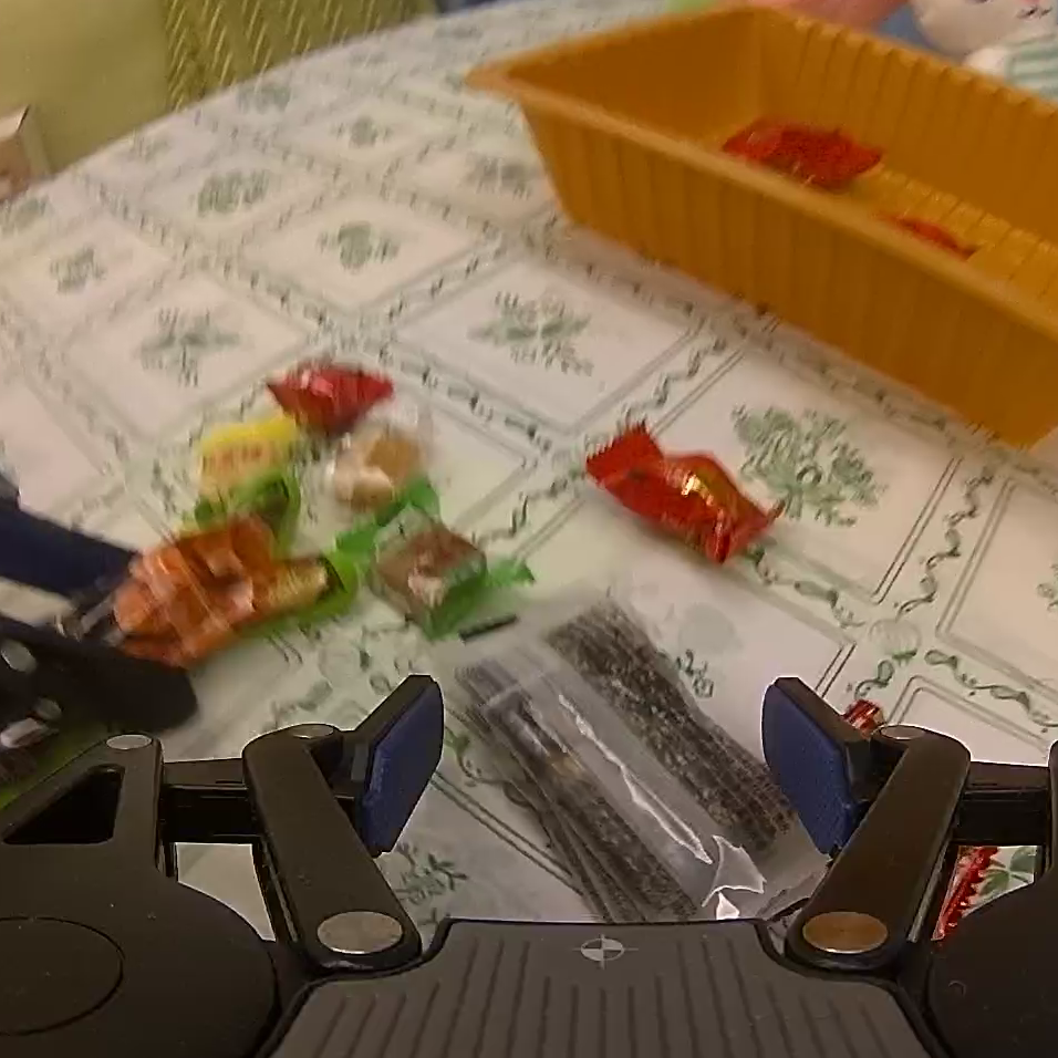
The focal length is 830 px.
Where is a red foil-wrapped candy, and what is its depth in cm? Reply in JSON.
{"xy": [686, 496], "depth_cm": 20.1}
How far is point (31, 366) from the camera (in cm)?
25.7
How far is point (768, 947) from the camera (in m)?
0.06
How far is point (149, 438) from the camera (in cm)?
23.2
